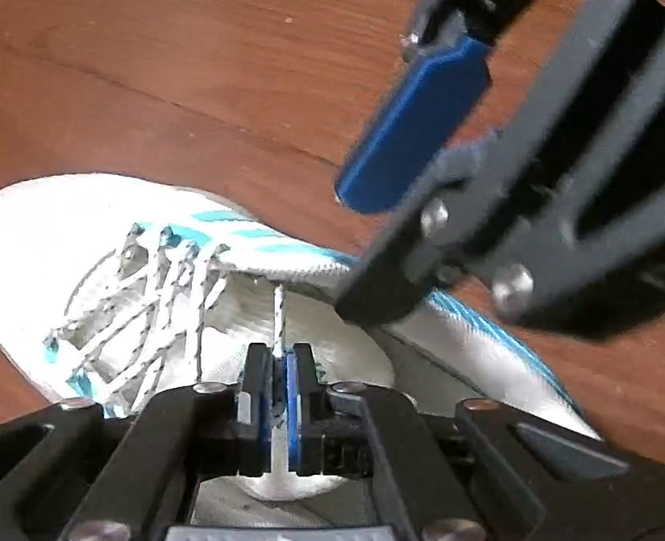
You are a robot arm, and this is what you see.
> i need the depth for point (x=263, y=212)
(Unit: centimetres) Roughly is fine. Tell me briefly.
Along the camera's viewing axis, point (x=263, y=212) is 27 centimetres out.
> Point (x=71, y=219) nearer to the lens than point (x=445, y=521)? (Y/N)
N
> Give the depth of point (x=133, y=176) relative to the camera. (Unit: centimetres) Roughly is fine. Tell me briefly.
From where the picture was taken, point (x=133, y=176) is about 28 centimetres away.
